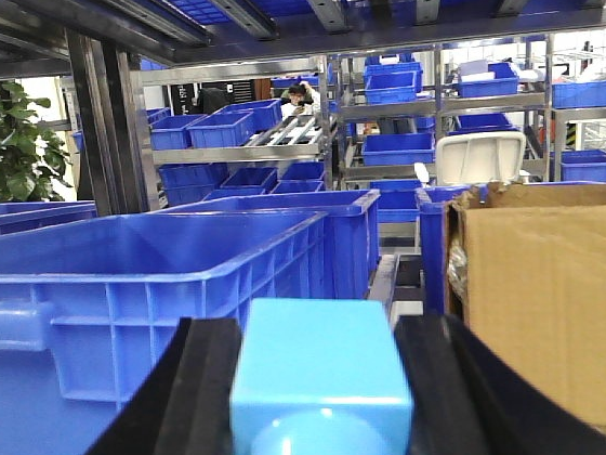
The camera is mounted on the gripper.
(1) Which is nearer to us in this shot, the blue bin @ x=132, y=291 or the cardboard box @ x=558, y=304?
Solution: the blue bin
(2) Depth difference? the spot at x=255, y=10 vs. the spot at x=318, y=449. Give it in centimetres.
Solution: 85.2 cm
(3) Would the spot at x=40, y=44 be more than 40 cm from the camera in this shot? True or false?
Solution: true
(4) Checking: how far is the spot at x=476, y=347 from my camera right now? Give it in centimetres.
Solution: 9.9 cm
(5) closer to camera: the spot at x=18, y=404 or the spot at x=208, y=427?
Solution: the spot at x=208, y=427
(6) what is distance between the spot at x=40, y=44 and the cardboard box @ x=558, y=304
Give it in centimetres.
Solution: 93.8 cm
